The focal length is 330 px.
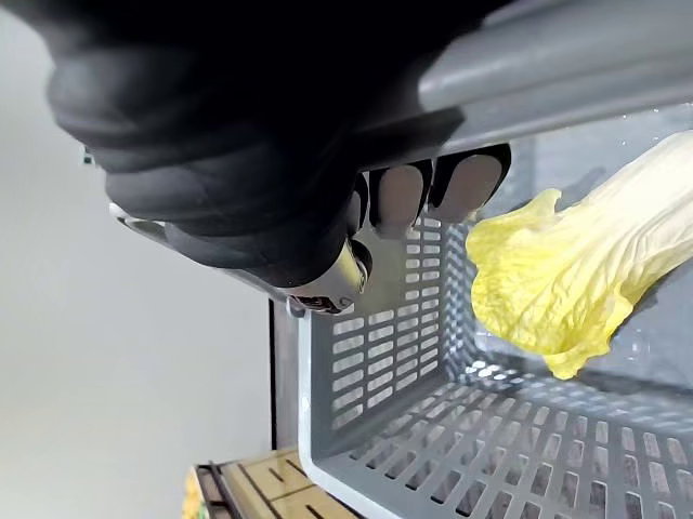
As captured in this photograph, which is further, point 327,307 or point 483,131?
point 327,307

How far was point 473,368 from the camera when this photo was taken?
32.5 cm

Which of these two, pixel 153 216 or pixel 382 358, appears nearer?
pixel 153 216

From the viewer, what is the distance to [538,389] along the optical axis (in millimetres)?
287

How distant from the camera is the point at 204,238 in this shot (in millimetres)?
68

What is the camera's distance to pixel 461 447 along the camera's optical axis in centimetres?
26.1

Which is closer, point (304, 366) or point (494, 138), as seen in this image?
point (494, 138)

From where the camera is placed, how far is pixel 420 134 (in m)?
0.06

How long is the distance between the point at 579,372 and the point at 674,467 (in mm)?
84

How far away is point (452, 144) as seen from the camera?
2.59 inches

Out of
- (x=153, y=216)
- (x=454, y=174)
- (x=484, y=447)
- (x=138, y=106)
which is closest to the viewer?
(x=138, y=106)

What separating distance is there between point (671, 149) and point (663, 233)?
5.3 centimetres

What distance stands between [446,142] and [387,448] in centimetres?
27.3

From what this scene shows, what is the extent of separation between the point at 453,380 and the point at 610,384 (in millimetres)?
126

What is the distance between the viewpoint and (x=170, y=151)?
4.7 centimetres

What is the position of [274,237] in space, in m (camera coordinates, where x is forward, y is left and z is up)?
(0.066, 0.013, 0.007)

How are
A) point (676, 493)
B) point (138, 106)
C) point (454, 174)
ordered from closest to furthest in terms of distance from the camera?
point (138, 106) → point (454, 174) → point (676, 493)

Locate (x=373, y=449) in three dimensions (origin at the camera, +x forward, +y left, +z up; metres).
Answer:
(0.273, -0.029, -0.150)

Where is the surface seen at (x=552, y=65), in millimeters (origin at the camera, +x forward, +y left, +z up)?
(47, -31, 30)

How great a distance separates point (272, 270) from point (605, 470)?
0.28m

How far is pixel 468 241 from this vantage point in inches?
12.08

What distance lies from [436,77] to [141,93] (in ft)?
0.15

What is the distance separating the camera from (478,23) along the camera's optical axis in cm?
4.8
